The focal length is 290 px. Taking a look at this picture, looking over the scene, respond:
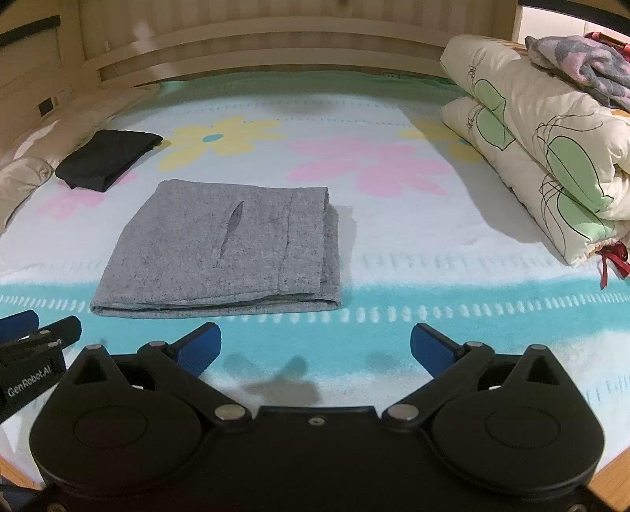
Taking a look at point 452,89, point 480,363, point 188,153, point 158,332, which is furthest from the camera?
point 452,89

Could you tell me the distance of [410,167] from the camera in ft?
1.765

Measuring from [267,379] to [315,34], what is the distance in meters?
1.211

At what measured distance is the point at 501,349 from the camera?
27.9 centimetres

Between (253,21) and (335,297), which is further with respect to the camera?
(253,21)

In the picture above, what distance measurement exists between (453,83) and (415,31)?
291mm

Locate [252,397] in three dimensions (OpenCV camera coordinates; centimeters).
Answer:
(-6.1, 12.2, 24.1)

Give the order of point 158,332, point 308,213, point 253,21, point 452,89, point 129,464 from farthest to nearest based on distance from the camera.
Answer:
point 452,89, point 253,21, point 308,213, point 158,332, point 129,464

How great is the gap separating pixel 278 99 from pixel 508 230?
0.744 m

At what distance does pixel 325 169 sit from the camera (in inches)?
20.46

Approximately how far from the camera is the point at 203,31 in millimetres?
836

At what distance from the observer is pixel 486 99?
0.488m

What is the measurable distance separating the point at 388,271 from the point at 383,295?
1.54 inches

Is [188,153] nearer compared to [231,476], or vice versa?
[231,476]

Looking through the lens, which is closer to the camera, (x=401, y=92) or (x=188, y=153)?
(x=188, y=153)

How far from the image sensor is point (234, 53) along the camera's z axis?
927 millimetres

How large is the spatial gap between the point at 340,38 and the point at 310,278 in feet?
3.638

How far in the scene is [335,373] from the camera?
0.864 ft

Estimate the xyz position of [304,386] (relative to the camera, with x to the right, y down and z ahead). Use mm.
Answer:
(-15, 113, 251)

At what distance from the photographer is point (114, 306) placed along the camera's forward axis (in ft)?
0.931

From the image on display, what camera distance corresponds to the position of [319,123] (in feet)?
2.227

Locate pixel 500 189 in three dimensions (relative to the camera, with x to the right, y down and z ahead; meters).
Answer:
(0.367, -0.148, 0.504)

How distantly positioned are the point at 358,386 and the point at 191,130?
0.723 meters
